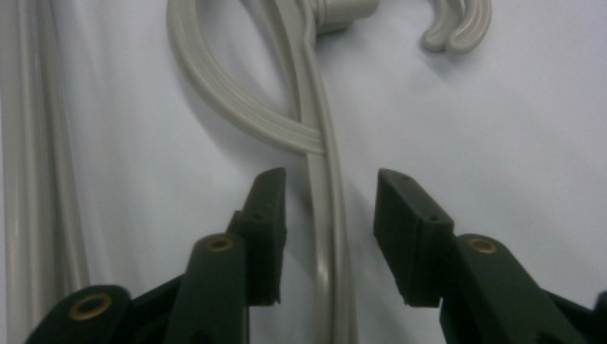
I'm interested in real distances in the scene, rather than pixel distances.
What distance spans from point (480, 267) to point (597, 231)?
0.098m

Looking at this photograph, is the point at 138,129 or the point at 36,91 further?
the point at 138,129

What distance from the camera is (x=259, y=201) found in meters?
0.075

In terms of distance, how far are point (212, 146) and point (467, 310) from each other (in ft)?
0.334

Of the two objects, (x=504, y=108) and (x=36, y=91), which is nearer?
(x=36, y=91)

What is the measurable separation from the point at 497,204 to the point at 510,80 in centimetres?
6.0

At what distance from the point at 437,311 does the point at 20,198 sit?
132mm

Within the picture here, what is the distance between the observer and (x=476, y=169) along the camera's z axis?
0.126 m

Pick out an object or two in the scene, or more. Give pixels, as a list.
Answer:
- hanger (325, 215)

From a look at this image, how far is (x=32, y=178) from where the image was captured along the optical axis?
3.58 inches

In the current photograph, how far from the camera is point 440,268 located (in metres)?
0.072

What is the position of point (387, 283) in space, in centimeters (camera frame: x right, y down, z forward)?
(3.0, 4.0, 11.1)

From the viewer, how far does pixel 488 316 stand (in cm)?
5.2

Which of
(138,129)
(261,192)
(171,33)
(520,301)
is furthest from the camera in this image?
(138,129)

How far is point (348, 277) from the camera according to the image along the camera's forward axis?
83 mm

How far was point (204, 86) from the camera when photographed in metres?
0.110

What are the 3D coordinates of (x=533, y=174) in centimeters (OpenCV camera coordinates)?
(9.4, 0.1, 12.6)

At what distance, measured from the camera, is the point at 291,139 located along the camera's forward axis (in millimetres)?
102
